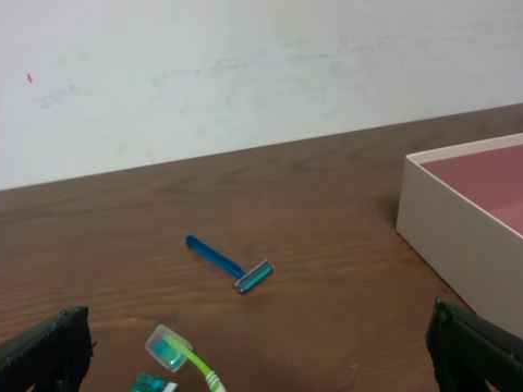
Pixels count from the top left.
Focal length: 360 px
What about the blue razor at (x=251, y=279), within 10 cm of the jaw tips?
No.

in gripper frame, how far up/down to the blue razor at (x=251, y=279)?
14.6 cm down.

